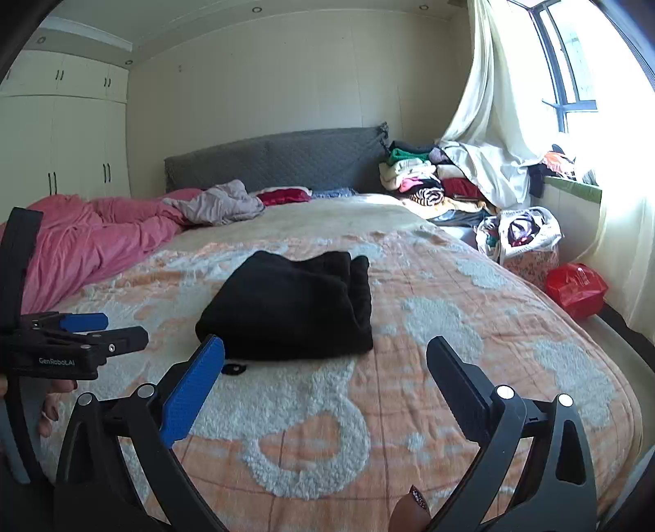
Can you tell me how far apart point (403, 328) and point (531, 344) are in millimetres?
170

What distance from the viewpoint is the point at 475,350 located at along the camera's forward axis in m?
0.230

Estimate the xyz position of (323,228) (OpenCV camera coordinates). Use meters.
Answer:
(-0.008, -0.142, 0.884)

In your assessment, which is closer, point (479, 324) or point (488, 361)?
point (488, 361)

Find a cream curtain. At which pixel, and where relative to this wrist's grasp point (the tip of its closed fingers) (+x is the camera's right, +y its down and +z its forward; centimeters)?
[491, 135], offset (134.7, -111.4, 136.6)

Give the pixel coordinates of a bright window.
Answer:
(573, 82)

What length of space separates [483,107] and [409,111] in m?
0.832

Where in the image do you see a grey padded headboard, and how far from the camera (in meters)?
[278, 160], 2.044 meters

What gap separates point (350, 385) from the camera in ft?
0.700

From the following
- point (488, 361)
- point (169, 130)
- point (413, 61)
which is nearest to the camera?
point (488, 361)

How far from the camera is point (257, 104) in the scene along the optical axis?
6.676 feet

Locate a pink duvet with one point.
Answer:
[102, 242]

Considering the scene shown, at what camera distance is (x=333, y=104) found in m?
2.046

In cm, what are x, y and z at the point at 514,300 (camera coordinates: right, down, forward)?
(29.0, 4.8, 30.3)

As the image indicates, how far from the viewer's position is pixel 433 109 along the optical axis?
78.61 inches

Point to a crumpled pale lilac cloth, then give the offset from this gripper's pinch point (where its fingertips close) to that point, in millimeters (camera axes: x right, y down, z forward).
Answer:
(221, 205), offset (-547, -369, 1085)

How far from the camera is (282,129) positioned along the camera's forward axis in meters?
2.131

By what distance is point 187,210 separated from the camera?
3.828ft

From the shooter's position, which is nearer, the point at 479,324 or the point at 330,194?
the point at 479,324

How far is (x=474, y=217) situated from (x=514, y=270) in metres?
0.542

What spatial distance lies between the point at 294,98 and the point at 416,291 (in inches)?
94.36

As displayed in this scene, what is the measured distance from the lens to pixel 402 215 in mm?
994
